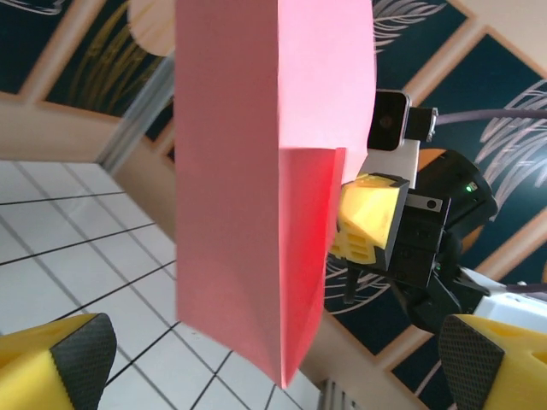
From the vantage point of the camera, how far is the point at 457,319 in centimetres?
8.5

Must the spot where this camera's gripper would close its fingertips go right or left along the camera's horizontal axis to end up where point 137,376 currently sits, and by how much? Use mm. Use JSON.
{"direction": "left", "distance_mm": 175}

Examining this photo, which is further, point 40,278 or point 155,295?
point 155,295

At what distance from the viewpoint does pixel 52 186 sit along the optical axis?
1.965 ft

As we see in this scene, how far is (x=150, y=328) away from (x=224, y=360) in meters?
0.140

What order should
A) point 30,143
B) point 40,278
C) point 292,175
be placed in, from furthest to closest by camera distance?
point 30,143 > point 40,278 > point 292,175

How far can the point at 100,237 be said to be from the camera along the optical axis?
58.9 centimetres

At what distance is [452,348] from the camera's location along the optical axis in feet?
0.288

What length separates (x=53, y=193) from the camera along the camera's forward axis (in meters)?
0.587

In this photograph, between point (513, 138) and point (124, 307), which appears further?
point (513, 138)

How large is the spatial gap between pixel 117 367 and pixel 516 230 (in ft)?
2.350

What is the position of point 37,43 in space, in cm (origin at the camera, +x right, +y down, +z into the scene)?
(-34.7, -24.2, 49.4)

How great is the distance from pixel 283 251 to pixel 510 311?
11.46 inches

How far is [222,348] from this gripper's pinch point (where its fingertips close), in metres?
0.548

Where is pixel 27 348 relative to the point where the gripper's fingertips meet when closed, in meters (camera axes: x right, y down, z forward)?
(-0.053, -0.004, -0.023)

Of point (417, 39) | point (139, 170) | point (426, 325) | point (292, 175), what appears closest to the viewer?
point (292, 175)

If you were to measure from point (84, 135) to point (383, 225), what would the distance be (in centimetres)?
72.1

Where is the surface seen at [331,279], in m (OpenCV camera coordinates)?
(0.130, 0.160, 0.744)

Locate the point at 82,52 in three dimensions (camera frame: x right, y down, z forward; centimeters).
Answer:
(-32.0, -26.1, 56.4)

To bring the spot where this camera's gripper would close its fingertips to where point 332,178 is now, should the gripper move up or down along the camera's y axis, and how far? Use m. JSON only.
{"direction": "up", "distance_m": 0.046}

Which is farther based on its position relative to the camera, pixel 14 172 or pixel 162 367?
pixel 14 172

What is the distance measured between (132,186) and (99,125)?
0.542 ft

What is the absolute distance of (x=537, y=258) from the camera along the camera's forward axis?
638mm

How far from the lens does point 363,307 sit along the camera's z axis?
734mm

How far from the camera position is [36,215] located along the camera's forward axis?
1.706 ft

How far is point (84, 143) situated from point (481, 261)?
33.89 inches

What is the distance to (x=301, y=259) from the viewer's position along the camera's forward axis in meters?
0.138
